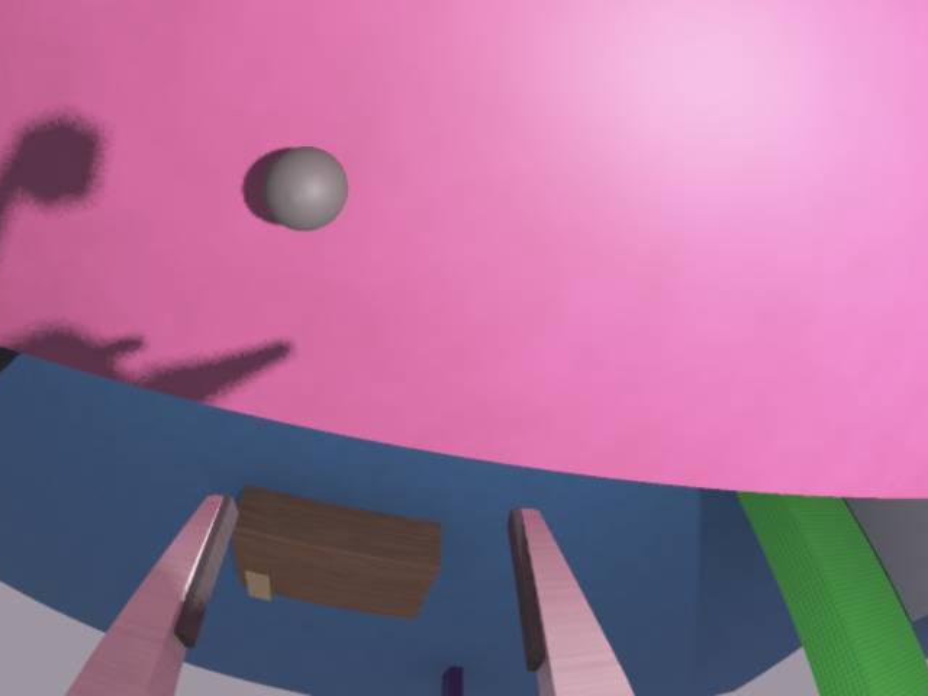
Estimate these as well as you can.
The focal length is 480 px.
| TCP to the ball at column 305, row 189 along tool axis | 8.9 cm |
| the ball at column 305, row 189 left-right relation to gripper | left |
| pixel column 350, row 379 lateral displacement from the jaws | left by 2.4 cm |
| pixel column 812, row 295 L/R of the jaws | right |
